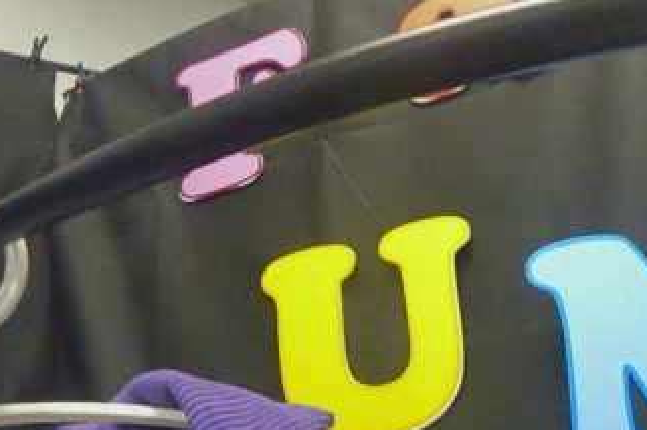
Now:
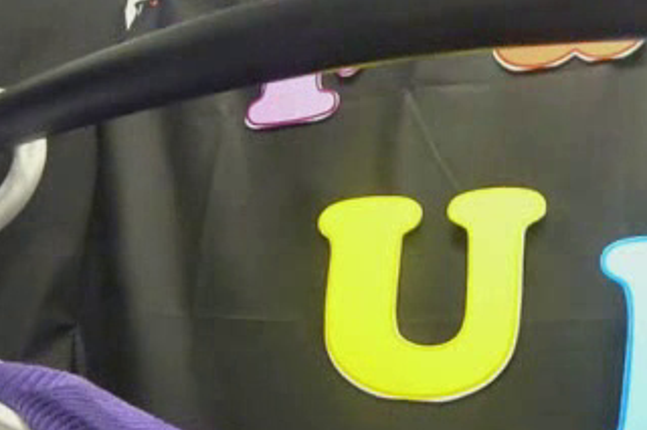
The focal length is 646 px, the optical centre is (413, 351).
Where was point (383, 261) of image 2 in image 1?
[326, 309]
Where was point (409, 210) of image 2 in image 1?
[343, 257]
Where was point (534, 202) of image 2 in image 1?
[458, 228]
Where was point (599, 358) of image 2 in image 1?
[543, 368]
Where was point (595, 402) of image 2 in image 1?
[547, 412]
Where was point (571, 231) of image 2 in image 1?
[495, 249]
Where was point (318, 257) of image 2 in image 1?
[266, 316]
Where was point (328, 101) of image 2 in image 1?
[255, 164]
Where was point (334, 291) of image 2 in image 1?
[286, 347]
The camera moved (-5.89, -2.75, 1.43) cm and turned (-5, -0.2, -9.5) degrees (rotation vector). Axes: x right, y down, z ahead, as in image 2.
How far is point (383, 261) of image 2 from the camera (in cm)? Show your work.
Match in image 1: (326, 309)
Lens distortion: too large to triangulate
Estimated depth ≈ 86.0 cm
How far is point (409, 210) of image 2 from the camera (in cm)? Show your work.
Match in image 1: (343, 257)
Lens distortion: too large to triangulate
Estimated depth ≈ 85.7 cm
